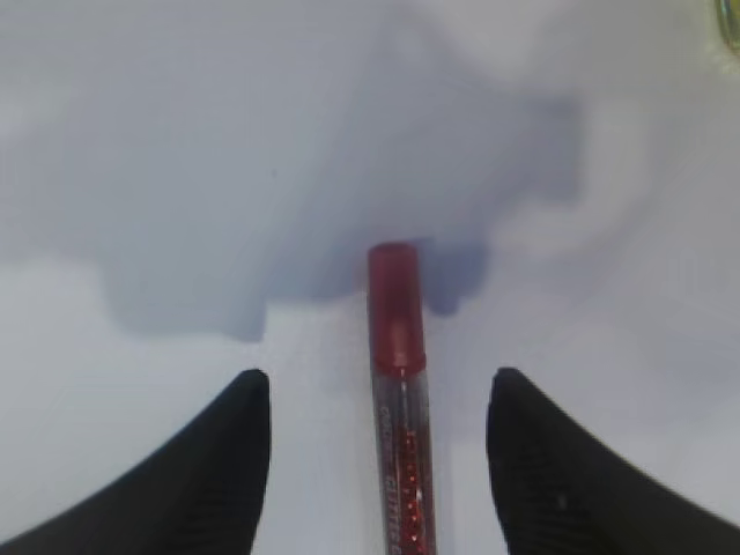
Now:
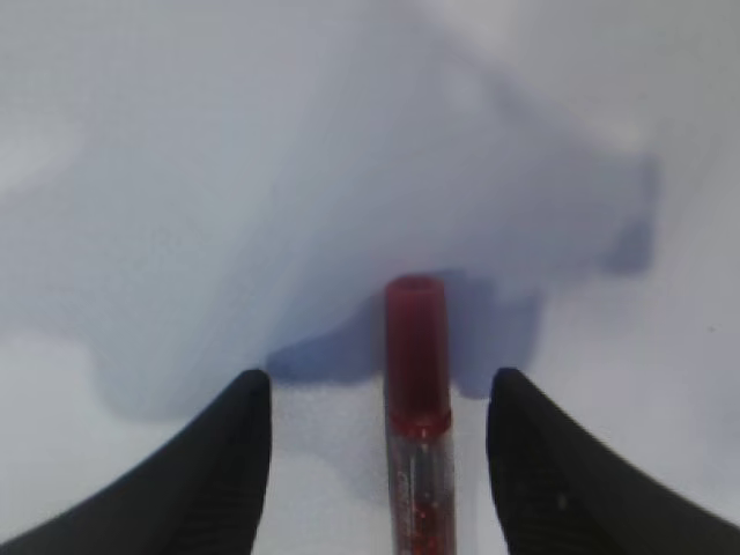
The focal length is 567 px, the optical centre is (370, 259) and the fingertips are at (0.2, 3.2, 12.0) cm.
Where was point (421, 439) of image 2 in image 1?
[400, 378]
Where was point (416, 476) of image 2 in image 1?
[397, 409]
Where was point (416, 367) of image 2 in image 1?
[395, 317]
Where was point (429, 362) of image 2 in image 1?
[405, 313]
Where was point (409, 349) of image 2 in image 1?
[388, 303]
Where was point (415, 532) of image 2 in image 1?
[397, 457]
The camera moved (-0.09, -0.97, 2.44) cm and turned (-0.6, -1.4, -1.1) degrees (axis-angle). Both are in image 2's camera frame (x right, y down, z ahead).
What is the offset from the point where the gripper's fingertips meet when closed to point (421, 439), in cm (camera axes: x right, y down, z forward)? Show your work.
Same point in image 1: (400, 378)
Lens distortion: small
Without the rotation = (400, 378) rotated by (0.6, 1.4, 1.1) degrees = (412, 373)
Disparity in y = 373 - 439 = -66 px
Pixels from centre = 373 - 259 = 114 px
Depth = (focal length × move down - pixels from centre × move ahead) / disparity = (567 × (-0.97) - 114 × 2.44) / (-66) = (-549.99 - 278.16) / (-66) = -828.15 / (-66) = 12.5 cm
Right of the camera = (x - centre x) × depth / focal length = (421 - 370) × 12.5 / 567 = 1.1 cm
Down from the camera = (y - centre y) × depth / focal length = (439 - 259) × 12.5 / 567 = 4.0 cm
Offset = (right, down, depth) - fingertips = (1.1, 4.0, 12.5) - (0.2, 3.2, 12.0) = (0.9, 0.8, 0.5) cm
Between the fingers? yes
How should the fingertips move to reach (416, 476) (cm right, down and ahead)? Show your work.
Same point in image 1: (397, 409)
Lens distortion: small
Without the rotation = (397, 409) rotated by (0.6, 1.4, 1.1) degrees = (408, 403)
Disparity in y = 403 - 476 = -73 px
Pixels from centre = 403 - 259 = 144 px
Depth = (focal length × move down - pixels from centre × move ahead) / disparity = (567 × (-0.97) - 144 × 2.44) / (-73) = (-549.99 - 351.36) / (-73) = -901.35 / (-73) = 12.3 cm
Right of the camera = (x - centre x) × depth / focal length = (416 - 370) × 12.3 / 567 = 1.0 cm
Down from the camera = (y - centre y) × depth / focal length = (476 - 259) × 12.3 / 567 = 4.7 cm
Offset = (right, down, depth) - fingertips = (1.0, 4.7, 12.3) - (0.2, 3.2, 12.0) = (0.8, 1.5, 0.3) cm
Between the fingers? maybe
